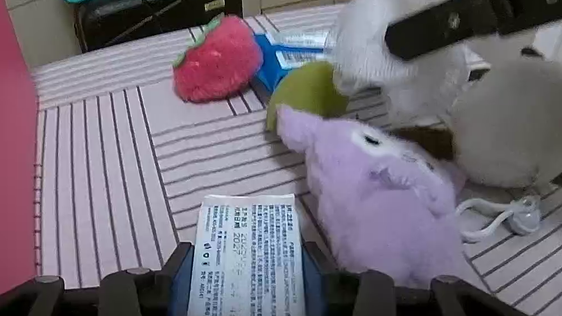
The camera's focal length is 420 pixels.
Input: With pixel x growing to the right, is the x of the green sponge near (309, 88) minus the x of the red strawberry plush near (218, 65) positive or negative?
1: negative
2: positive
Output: 2
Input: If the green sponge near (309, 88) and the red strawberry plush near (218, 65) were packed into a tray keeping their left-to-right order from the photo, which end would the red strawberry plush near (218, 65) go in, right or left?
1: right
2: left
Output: 2
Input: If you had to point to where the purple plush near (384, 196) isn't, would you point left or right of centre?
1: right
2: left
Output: 2
